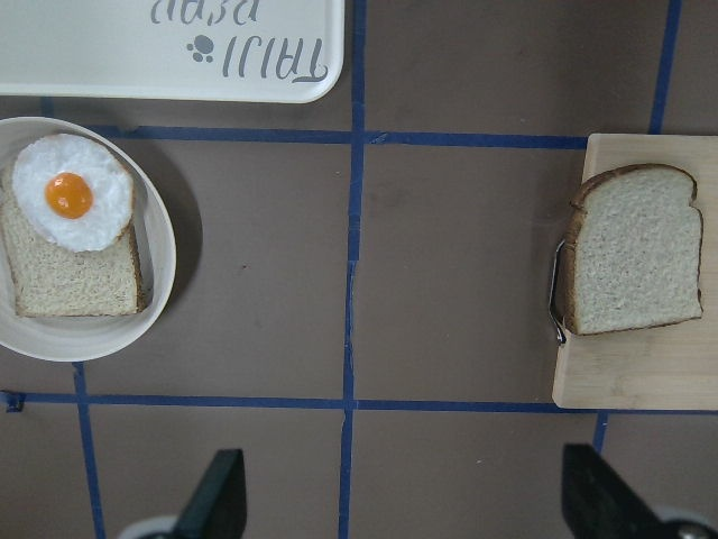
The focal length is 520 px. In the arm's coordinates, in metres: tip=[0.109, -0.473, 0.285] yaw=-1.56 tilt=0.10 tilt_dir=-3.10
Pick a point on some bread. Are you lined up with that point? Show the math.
Bread: at (634, 235)
Going straight down, the gripper lands at: (374, 264)
Error right in the picture ≈ 0.206 m
Error up in the picture ≈ 0.024 m
Picture right, in the arm's axes = (cos(yaw), sin(yaw)) = (cos(-1.56), sin(-1.56)) = (0.011, -1.000)
Picture up, in the arm's axes = (-sin(yaw), cos(yaw)) = (1.000, 0.011)
Move = error right × picture right + error up × picture up = 0.206 × (0.011, -1.000) + 0.024 × (1.000, 0.011) = (0.026, -0.206) m
New position = tip + move = (0.109, -0.473) + (0.026, -0.206) = (0.135, -0.679) m
Distance to move = √(0.026² + (-0.206)²) = 0.208 m
Lined up (within 0.02 m)? 0.208 ≥ 0.02, so no
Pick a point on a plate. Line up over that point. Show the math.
Plate: at (58, 337)
Going straight down, the gripper lands at: (374, 264)
Error right in the picture ≈ -0.272 m
Error up in the picture ≈ -0.054 m
Picture right, in the arm's axes = (cos(yaw), sin(yaw)) = (cos(-1.56), sin(-1.56)) = (0.011, -1.000)
Picture up, in the arm's axes = (-sin(yaw), cos(yaw)) = (1.000, 0.011)
Move = error right × picture right + error up × picture up = -0.272 × (0.011, -1.000) + (-0.054) × (1.000, 0.011) = (-0.057, 0.271) m
New position = tip + move = (0.109, -0.473) + (-0.057, 0.271) = (0.052, -0.202) m
Distance to move = √((-0.057)² + 0.271²) = 0.277 m
Already lined up (within 0.02 m)? 0.277 ≥ 0.02, so no
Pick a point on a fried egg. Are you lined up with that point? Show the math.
Fried egg: at (71, 185)
Going straight down, the gripper lands at: (374, 264)
Error right in the picture ≈ -0.228 m
Error up in the picture ≈ 0.074 m
Picture right, in the arm's axes = (cos(yaw), sin(yaw)) = (cos(-1.56), sin(-1.56)) = (0.011, -1.000)
Picture up, in the arm's axes = (-sin(yaw), cos(yaw)) = (1.000, 0.011)
Move = error right × picture right + error up × picture up = -0.228 × (0.011, -1.000) + 0.074 × (1.000, 0.011) = (0.071, 0.229) m
New position = tip + move = (0.109, -0.473) + (0.071, 0.229) = (0.180, -0.244) m
Distance to move = √(0.071² + 0.229²) = 0.240 m
Lined up (within 0.02 m)? 0.240 ≥ 0.02, so no
